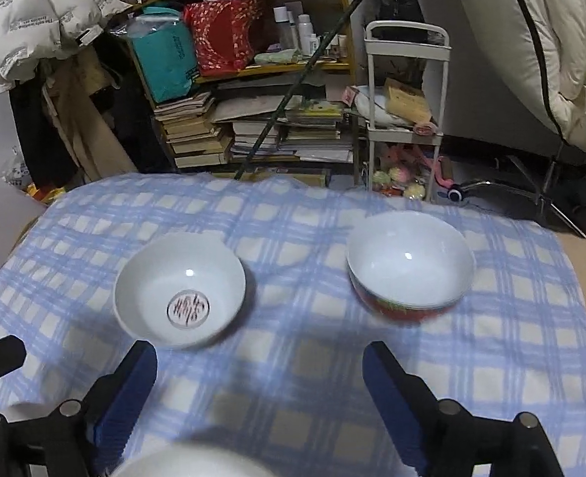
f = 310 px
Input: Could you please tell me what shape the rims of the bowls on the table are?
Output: They are round.
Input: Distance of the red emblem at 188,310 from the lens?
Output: roughly 27.0 cm
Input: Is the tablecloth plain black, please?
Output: No, it isn't.
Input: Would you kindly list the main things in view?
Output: There are white bowls on a blue and white checked tablecloth, black gripper fingers, a shelf with stacked books and papers, some bottles, and a white trolley.
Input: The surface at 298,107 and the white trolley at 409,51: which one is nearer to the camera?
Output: the white trolley at 409,51
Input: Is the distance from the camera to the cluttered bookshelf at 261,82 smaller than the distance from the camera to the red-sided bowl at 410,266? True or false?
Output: false
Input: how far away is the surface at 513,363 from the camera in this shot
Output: roughly 19.2 cm
